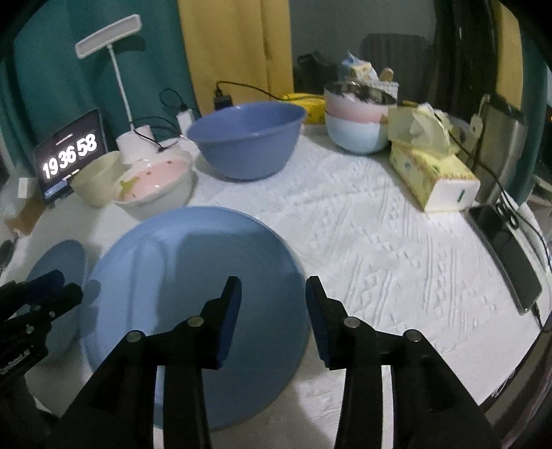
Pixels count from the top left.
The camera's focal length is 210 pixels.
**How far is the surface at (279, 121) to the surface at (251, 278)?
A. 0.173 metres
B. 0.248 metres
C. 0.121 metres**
B

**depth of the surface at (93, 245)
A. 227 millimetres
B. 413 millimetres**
A

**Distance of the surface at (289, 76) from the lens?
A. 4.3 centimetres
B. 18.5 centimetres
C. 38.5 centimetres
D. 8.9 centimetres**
C

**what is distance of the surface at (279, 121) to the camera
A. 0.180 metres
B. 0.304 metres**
B

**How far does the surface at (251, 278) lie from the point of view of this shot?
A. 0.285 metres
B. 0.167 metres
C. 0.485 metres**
B

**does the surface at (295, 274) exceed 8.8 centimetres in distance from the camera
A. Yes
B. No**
A

